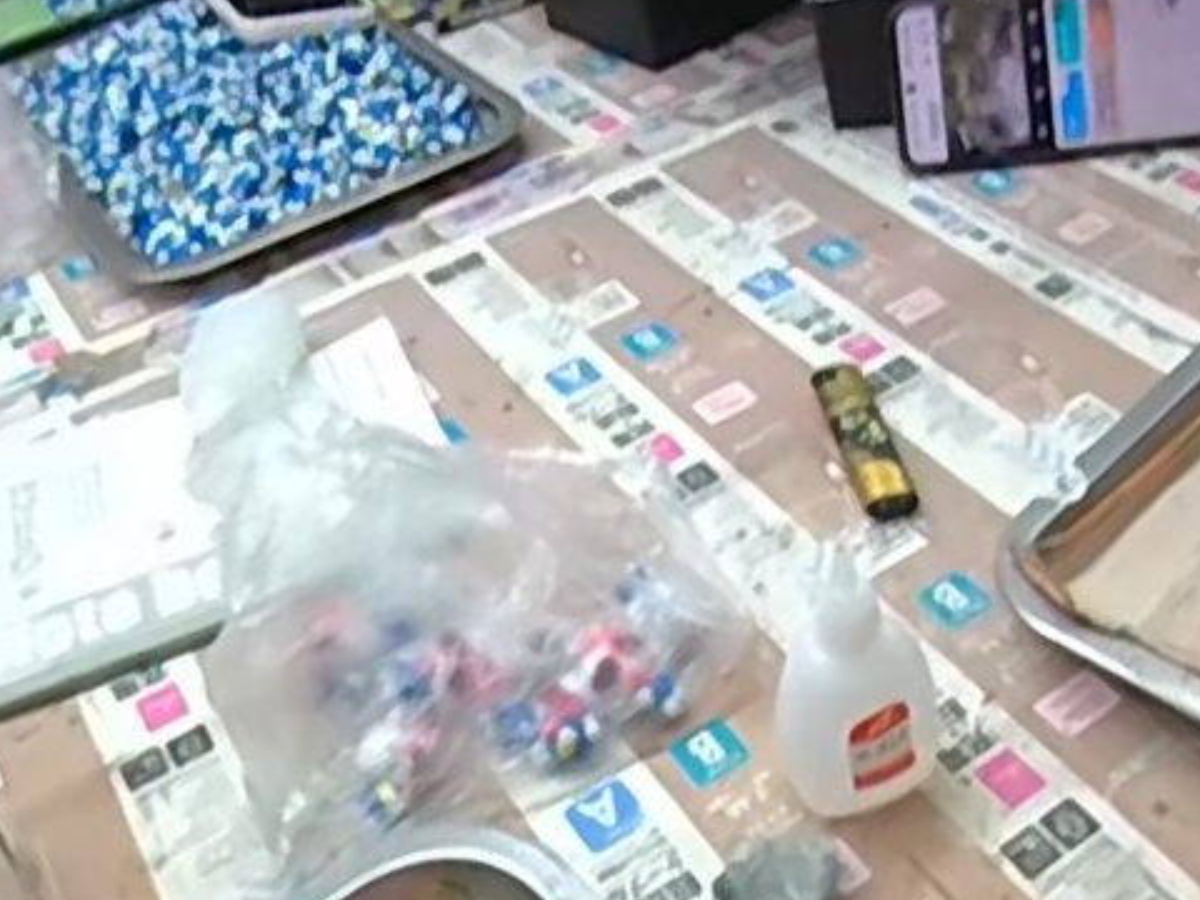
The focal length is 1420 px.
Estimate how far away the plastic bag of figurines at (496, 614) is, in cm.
41.9
